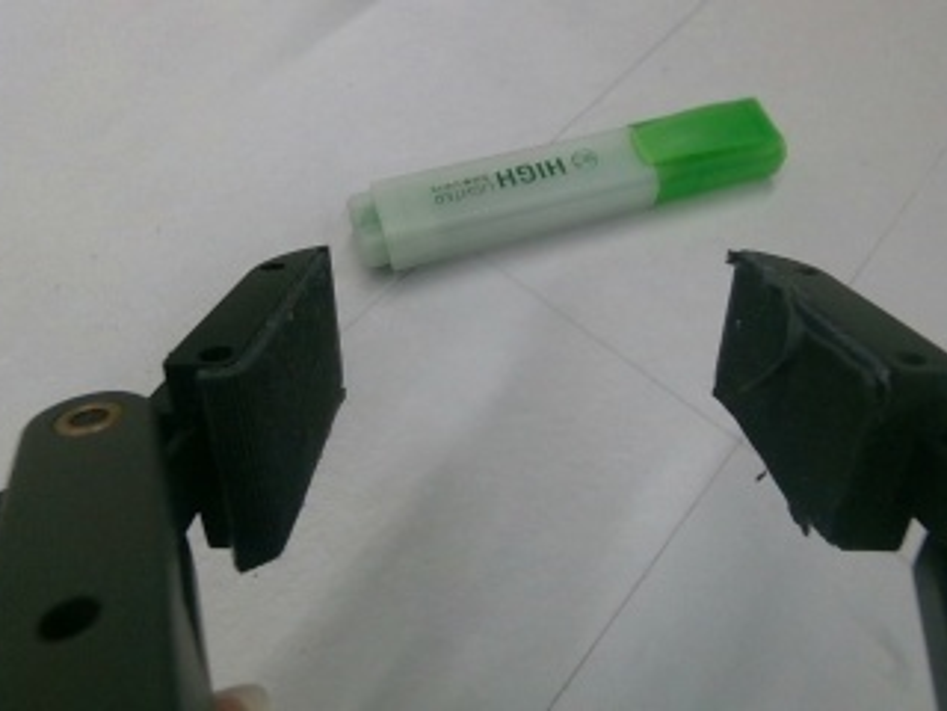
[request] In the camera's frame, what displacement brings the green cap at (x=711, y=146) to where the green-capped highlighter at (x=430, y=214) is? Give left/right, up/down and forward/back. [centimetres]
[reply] Left: 7.6 cm, down: 2.1 cm, back: 0.9 cm.
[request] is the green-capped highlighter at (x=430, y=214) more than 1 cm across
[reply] Yes.
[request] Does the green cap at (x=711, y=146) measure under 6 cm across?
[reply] Yes.
